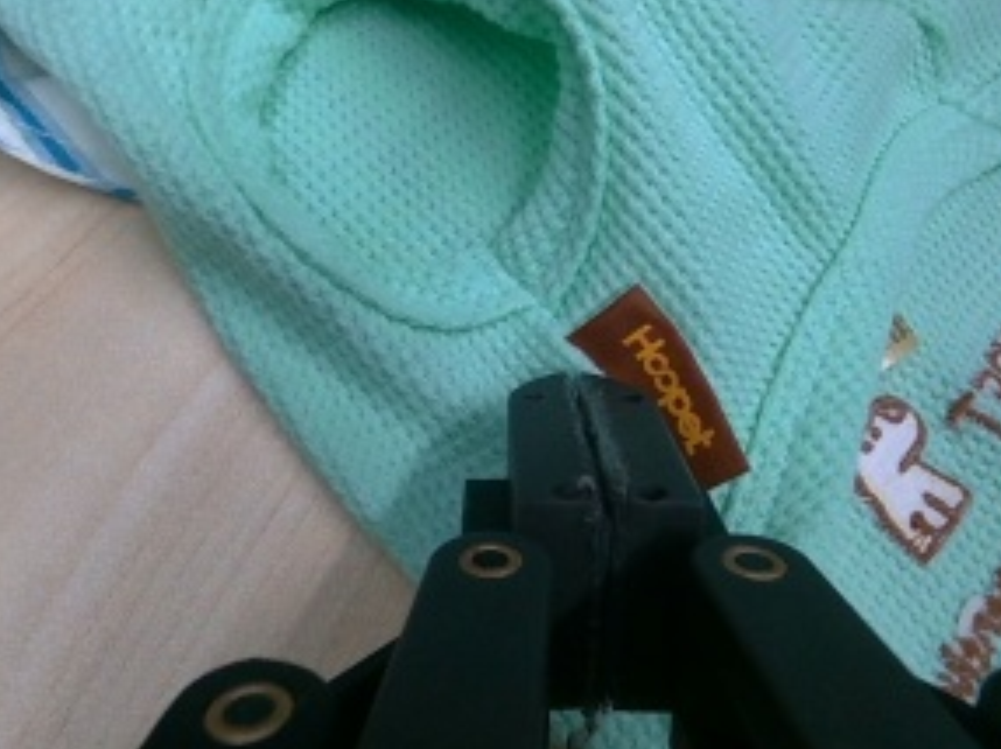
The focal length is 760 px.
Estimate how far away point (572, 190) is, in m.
0.12
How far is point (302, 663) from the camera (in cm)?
10.1
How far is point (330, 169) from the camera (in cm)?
12.3
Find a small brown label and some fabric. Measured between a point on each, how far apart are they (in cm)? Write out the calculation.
Small brown label: pixel (635, 344), depth ≈ 10.2 cm
Fabric: pixel (439, 152), depth ≈ 12.8 cm
Gap in the image plane ≈ 4.4 cm
Depth gap = 12.8 - 10.2 = 2.6 cm
Distance = sqrt(gap in the image plane^2 + depth gap^2) = sqrt(4.4^2 + 2.6^2) = 5.1 cm
